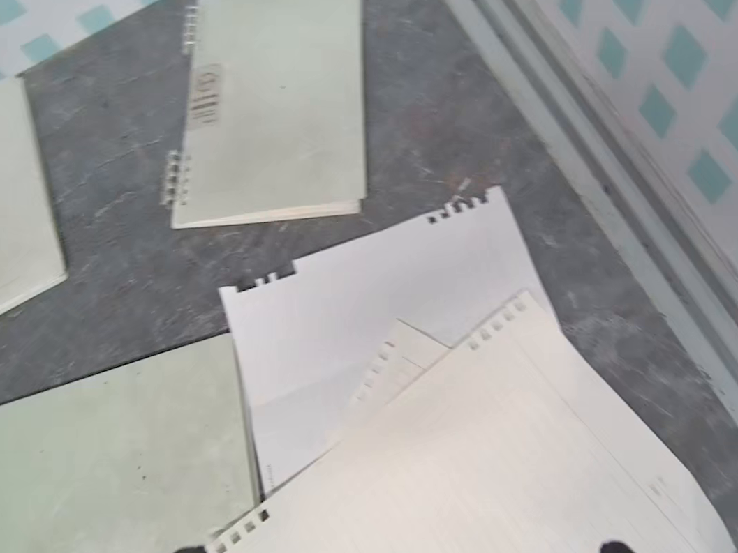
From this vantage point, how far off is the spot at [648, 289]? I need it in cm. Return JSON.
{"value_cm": 28.6}

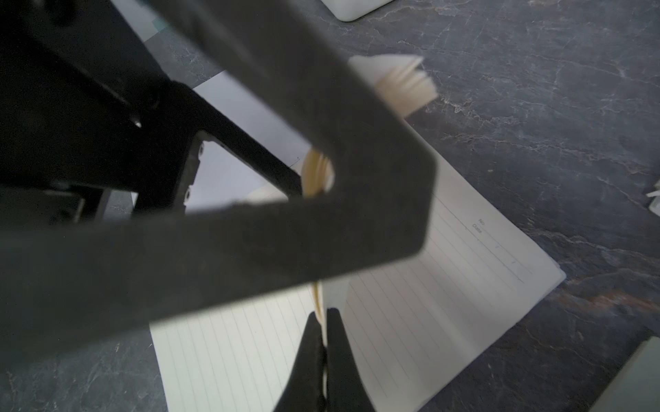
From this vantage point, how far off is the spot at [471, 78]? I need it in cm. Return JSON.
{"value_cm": 23.0}

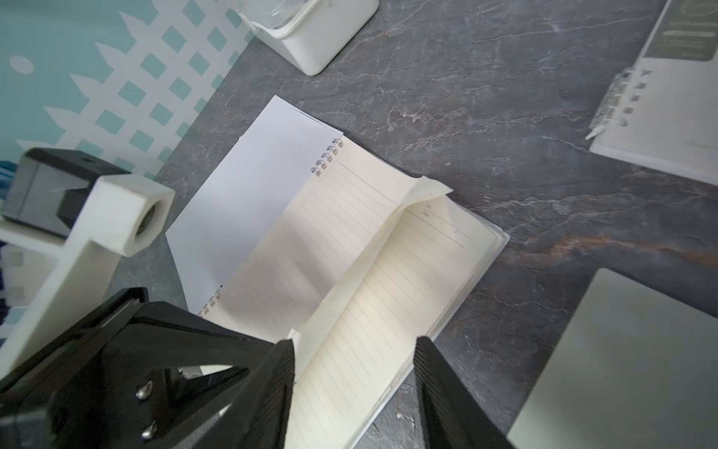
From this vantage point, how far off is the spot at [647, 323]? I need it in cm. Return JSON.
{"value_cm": 12.7}

